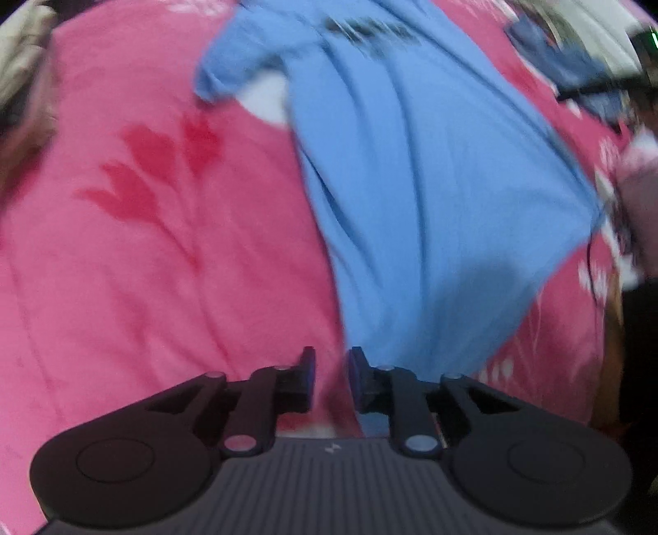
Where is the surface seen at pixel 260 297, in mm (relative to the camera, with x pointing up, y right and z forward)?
(-9, -42, 179)

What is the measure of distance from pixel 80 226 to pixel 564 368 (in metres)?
0.42

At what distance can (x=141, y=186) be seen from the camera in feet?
0.59

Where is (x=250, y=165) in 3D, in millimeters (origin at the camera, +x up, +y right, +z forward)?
(84, -58, 202)

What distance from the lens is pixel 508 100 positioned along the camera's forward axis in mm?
296

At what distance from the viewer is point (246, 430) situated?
6.4 centimetres

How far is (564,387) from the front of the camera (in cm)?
21.5

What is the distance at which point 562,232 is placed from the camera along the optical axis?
25.4cm

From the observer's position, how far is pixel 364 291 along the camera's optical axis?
19.0 centimetres

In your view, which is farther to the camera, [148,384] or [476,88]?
[476,88]

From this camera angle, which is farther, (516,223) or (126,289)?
(516,223)

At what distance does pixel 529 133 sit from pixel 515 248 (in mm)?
189

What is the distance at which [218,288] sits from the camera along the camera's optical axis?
0.574 feet

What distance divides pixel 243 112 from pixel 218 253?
0.413 feet

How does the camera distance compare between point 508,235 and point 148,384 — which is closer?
point 148,384

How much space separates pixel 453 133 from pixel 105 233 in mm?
300

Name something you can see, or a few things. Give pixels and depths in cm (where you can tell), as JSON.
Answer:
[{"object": "light blue T-shirt", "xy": [415, 173], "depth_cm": 22.6}, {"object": "dark blue garment", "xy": [567, 61]}, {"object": "pale pink sleeve", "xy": [637, 185]}, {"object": "pink blanket", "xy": [164, 246], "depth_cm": 17.3}]

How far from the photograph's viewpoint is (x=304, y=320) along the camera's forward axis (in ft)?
0.59
